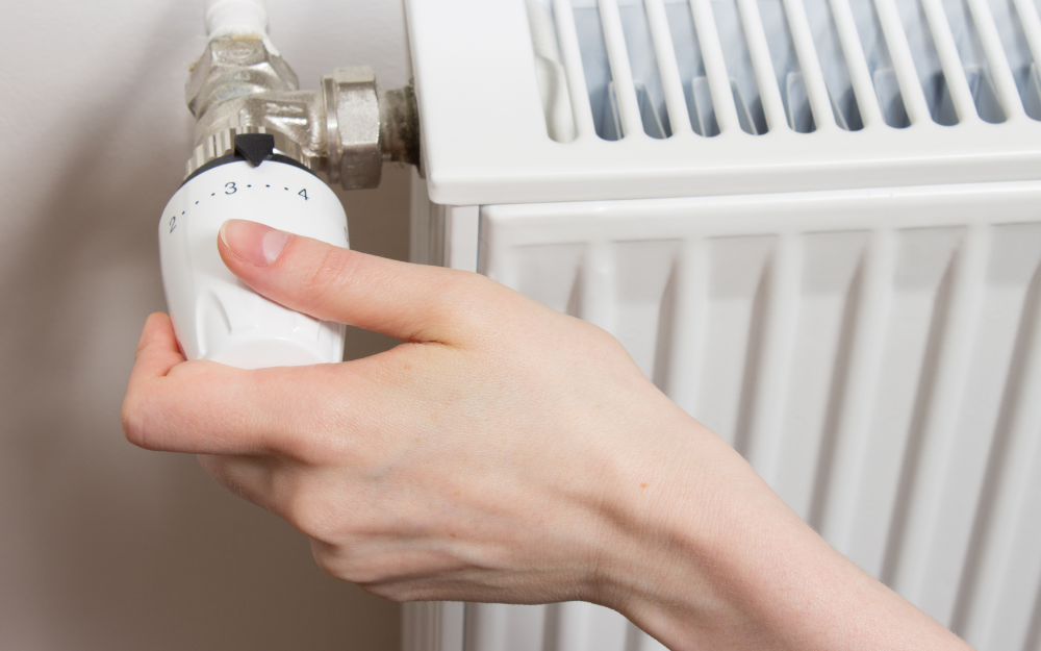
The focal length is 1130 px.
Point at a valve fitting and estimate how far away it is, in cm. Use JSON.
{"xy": [298, 115], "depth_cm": 29.5}
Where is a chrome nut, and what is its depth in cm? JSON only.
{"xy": [353, 127], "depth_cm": 29.9}
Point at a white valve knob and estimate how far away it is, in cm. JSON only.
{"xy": [220, 292], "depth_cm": 24.3}
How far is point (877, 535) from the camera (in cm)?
35.1
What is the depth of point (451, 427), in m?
0.244
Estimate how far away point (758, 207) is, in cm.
27.7
